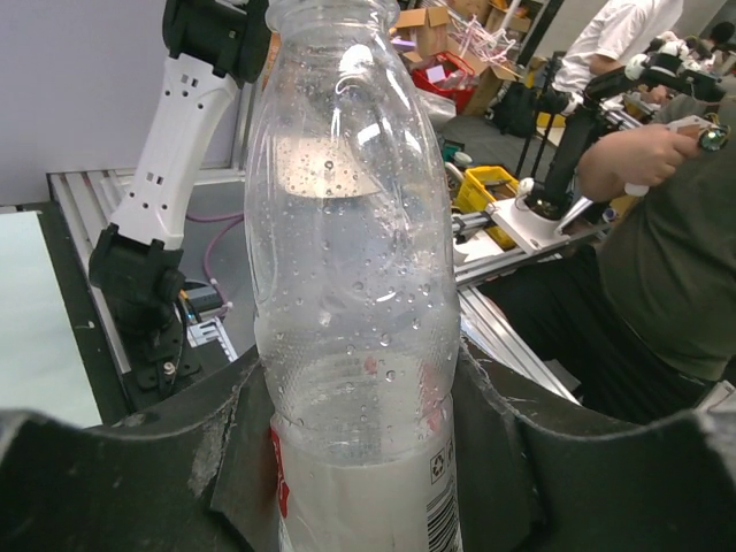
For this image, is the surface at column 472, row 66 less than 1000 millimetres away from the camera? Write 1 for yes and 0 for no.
0

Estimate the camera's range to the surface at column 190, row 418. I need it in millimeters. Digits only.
73

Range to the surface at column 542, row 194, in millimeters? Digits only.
944

